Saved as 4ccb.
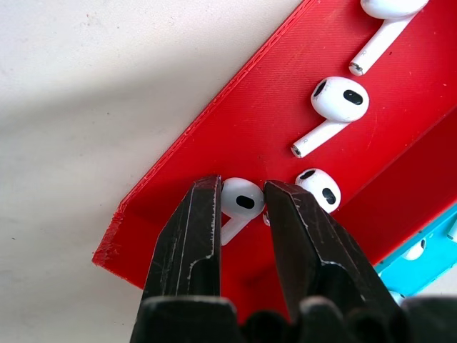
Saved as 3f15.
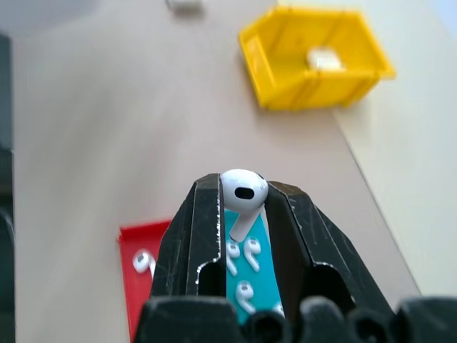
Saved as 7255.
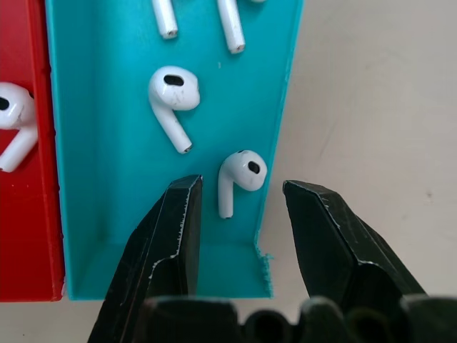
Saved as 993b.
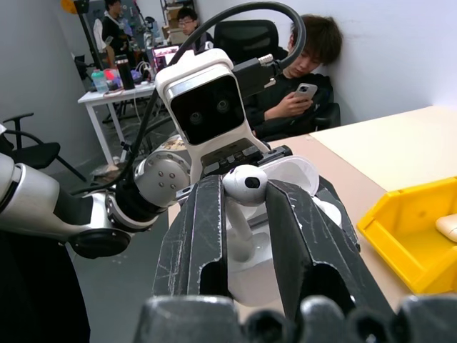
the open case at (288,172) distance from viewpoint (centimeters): 13
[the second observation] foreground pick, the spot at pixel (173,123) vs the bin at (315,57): spot at pixel (173,123)
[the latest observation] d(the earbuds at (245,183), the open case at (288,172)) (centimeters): 4
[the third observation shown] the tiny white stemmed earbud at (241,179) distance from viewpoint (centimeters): 11
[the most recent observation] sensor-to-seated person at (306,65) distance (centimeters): 114
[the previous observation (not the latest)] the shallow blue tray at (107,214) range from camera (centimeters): 12
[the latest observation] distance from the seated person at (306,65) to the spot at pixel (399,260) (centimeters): 100
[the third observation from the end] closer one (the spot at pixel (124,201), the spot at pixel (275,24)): spot at pixel (124,201)
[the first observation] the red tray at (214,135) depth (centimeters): 10
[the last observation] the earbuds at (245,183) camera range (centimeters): 10
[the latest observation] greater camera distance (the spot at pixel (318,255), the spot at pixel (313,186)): spot at pixel (313,186)
